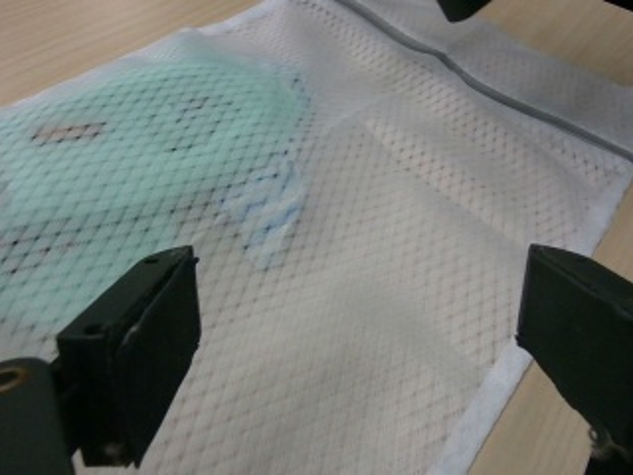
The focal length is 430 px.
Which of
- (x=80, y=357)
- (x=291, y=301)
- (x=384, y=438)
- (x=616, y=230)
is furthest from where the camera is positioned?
(x=616, y=230)

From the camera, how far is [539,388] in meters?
0.175

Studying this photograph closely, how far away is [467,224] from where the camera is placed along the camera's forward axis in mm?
222

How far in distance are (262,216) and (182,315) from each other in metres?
0.118

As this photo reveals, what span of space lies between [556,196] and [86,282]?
0.798 ft

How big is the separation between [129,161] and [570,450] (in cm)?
21.9

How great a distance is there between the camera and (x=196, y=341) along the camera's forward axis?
0.098m

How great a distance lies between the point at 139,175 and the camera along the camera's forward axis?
0.195m

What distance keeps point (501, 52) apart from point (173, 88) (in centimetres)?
25.4

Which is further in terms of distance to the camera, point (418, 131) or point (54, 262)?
point (418, 131)

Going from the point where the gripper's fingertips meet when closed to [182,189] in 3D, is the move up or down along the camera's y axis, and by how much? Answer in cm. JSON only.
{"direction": "up", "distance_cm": 2.9}

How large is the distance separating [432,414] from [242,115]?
0.555ft

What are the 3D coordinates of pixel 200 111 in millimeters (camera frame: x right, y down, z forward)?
(-60, -65, 223)

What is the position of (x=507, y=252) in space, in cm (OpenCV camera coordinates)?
(9.7, 0.8, 21.5)

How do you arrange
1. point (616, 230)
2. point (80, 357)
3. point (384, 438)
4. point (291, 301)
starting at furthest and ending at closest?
point (616, 230)
point (291, 301)
point (384, 438)
point (80, 357)

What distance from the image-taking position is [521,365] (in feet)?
0.591

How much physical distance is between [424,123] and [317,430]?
0.635ft

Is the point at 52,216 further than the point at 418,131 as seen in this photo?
No

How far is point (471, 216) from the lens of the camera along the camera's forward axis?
0.226 m

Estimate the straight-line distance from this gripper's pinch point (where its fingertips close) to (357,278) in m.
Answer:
0.086

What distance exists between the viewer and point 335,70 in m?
0.296

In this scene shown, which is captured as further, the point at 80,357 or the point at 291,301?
the point at 291,301

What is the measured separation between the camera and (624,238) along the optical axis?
23.1cm

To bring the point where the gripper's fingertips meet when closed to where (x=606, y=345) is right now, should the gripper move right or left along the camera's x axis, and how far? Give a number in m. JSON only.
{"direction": "right", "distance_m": 0.036}

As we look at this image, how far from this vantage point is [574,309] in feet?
0.256

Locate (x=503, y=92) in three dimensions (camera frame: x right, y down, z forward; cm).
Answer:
(13.2, -10.3, 29.9)

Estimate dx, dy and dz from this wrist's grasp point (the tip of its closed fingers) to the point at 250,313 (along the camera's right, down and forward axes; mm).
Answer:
(-41, 26, 68)
